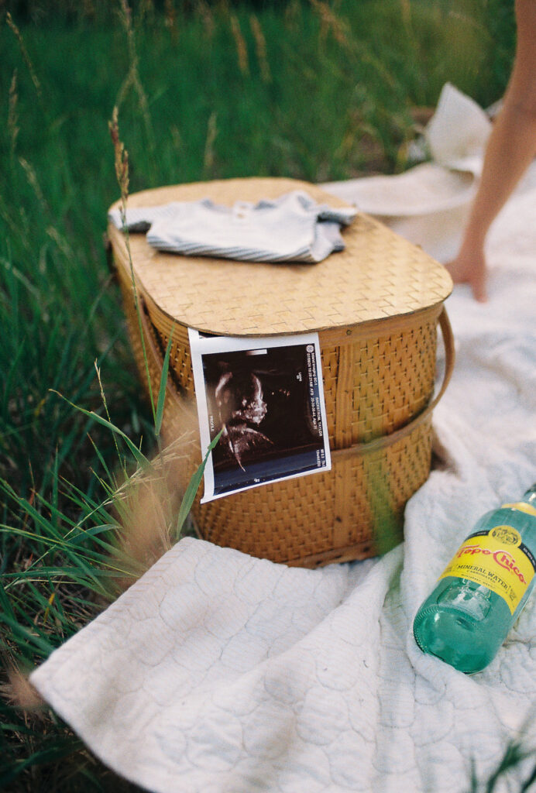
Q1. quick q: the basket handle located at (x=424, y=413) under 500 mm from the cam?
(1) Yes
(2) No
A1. 2

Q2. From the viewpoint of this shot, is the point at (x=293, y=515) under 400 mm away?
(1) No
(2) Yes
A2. 1

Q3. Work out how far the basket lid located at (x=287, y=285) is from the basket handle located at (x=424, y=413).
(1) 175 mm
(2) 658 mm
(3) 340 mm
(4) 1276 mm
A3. 1

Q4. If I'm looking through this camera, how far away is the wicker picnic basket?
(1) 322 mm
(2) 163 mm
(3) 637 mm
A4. 3

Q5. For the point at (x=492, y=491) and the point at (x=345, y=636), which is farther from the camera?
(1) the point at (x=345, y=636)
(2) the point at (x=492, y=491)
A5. 2

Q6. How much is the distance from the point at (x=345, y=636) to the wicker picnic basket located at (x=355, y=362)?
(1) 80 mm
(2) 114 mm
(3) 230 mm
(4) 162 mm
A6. 3

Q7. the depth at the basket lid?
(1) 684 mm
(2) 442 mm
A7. 1

